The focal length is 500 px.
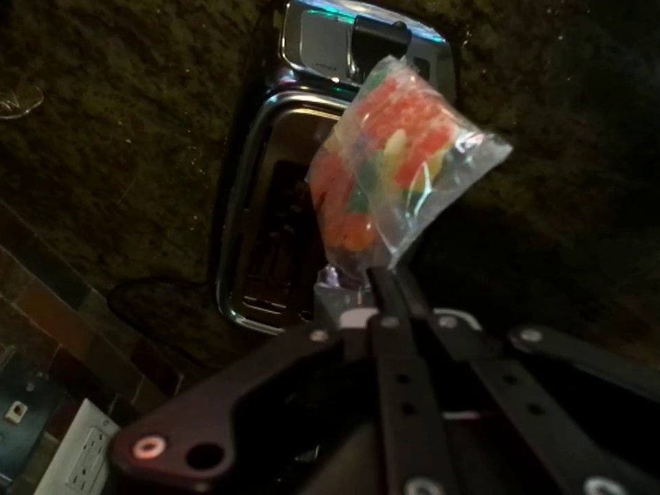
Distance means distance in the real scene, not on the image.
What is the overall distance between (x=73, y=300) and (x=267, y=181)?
1.348ft

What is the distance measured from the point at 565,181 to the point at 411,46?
0.804 feet

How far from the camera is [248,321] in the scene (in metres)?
0.411

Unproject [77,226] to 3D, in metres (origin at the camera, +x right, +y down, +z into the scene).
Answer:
(-0.304, -0.025, 0.589)

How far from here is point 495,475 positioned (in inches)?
3.31

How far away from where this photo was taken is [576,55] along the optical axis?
45.1cm

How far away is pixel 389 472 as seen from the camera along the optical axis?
72mm

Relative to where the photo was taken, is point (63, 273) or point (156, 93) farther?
point (63, 273)

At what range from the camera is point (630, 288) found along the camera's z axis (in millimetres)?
607

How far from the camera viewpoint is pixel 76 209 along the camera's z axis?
1.881ft

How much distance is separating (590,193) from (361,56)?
330mm

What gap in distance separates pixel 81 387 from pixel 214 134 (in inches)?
13.33

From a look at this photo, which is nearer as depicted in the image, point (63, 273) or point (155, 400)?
point (63, 273)

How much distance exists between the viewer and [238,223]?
35.5 centimetres

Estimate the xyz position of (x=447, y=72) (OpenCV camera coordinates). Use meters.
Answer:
(0.084, -0.127, 0.373)

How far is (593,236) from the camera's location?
0.565 metres

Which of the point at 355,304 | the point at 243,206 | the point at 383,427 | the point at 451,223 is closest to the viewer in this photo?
the point at 383,427

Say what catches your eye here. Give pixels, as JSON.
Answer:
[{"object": "packet", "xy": [383, 150]}]
